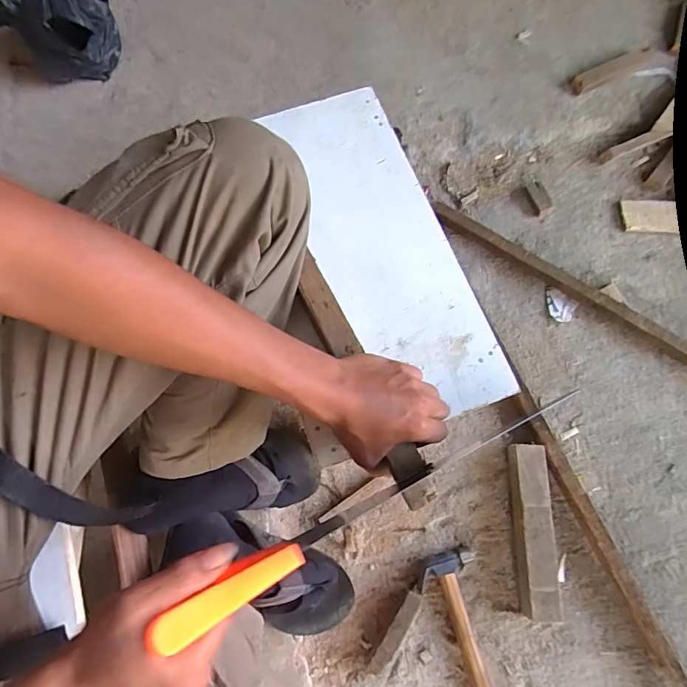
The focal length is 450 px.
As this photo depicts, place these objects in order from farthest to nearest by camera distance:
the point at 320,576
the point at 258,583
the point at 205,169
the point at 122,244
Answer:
the point at 320,576
the point at 205,169
the point at 258,583
the point at 122,244

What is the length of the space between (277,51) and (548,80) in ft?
1.774

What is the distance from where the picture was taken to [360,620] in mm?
646

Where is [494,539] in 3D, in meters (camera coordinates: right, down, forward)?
(0.230, 0.298, 0.683)

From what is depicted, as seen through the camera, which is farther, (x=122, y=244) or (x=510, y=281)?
(x=510, y=281)

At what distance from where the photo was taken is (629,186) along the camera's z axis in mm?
866

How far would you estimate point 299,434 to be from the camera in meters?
0.704

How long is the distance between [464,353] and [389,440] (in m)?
0.151

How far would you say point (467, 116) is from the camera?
0.867m

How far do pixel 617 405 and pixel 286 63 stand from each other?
0.881 meters

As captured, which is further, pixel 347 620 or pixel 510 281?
pixel 510 281

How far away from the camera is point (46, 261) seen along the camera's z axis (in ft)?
0.747

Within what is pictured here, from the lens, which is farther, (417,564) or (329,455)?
(417,564)

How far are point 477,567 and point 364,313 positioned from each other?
0.447 metres

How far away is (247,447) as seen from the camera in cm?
55.1

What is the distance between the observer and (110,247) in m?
0.251

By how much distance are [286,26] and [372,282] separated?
701mm

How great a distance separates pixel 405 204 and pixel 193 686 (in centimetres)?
48.5

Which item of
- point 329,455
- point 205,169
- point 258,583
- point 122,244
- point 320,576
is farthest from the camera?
point 320,576

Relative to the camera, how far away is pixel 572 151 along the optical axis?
867mm

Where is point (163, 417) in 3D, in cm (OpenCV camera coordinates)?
(-18.6, 7.7, 46.4)

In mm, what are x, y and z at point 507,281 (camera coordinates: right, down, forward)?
(294, -112, 803)

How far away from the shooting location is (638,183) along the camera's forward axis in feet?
2.844
